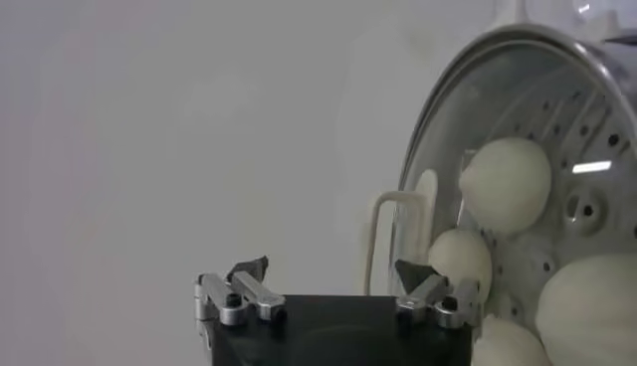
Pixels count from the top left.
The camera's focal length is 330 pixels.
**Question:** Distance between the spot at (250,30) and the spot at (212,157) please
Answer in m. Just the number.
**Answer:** 0.246

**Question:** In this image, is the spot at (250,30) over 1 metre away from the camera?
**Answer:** Nope.

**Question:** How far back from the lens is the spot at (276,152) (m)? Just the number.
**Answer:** 0.597

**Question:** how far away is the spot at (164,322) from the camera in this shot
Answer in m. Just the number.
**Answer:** 0.574

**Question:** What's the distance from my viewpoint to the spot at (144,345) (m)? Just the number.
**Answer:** 0.571

